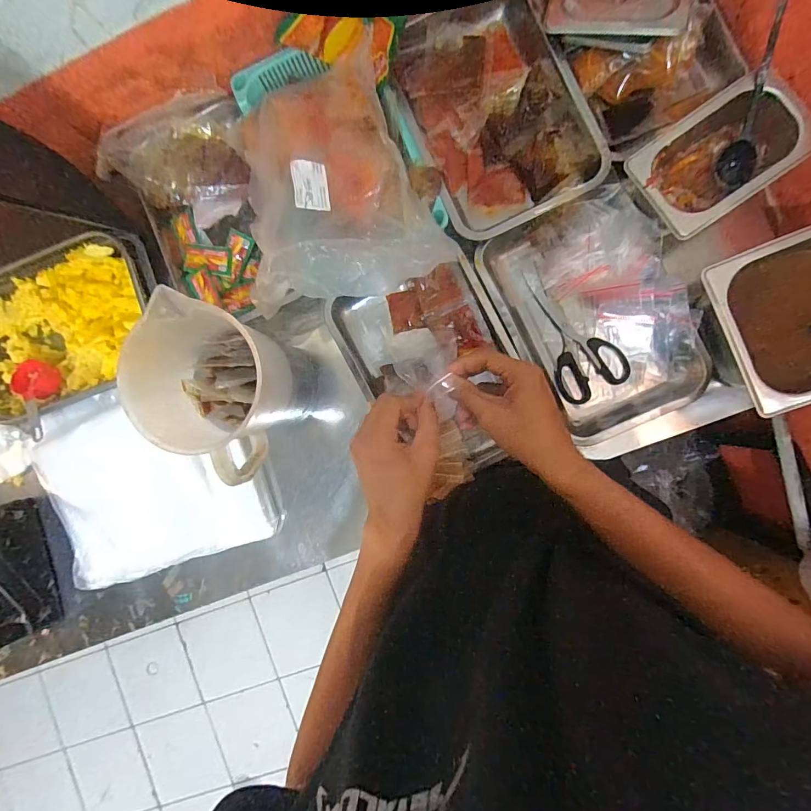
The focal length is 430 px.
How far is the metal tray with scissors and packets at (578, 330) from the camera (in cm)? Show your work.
Opposite edges: (549, 212), (649, 420)
Actual size ≈ 30.1 cm
Size in pixels = √((649 - 549)² + (420 - 212)²) = 231 px
Distance from the camera = focal length × actual size / size in pixels = 430 × 30.1 / 231 = 56.0 cm
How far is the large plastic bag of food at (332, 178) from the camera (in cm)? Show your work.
Opposite edges: (295, 83), (386, 296)
Actual size ≈ 27.4 cm
Size in pixels = √((386 - 295)² + (296 - 83)²) = 232 px
Distance from the camera = focal length × actual size / size in pixels = 430 × 27.4 / 232 = 50.8 cm
